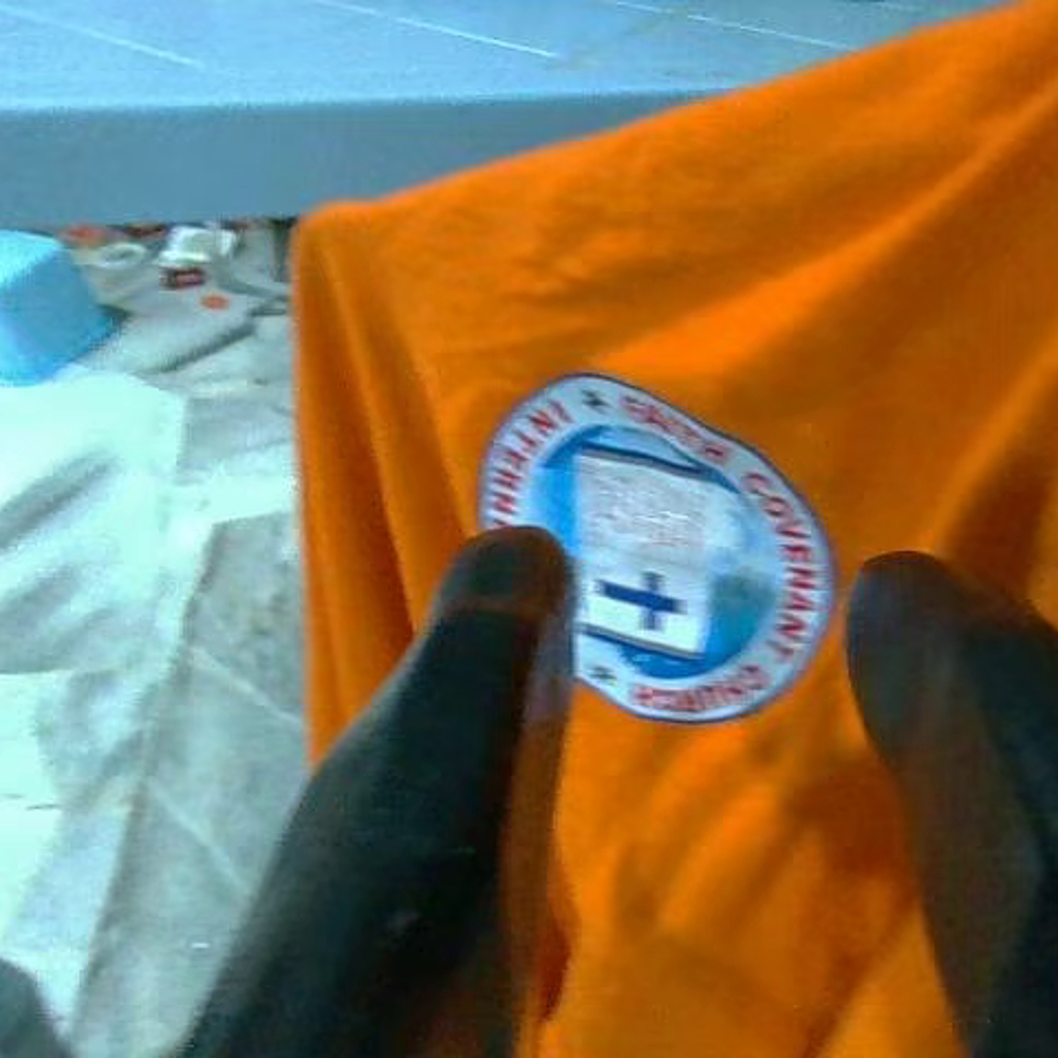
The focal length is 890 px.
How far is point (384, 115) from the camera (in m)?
0.327
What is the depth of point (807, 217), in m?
0.146
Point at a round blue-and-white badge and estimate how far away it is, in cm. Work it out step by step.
Position in the image: (660, 554)
Endpoints: (563, 380), (762, 705)
Size in the image = √((762 - 563)² + (705 - 380)²) = 381 px
True size ≈ 8.2 cm
Depth = focal length · true size / size in the image = 890 · 8.2 / 381 = 19.2 cm
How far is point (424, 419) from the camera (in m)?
0.217
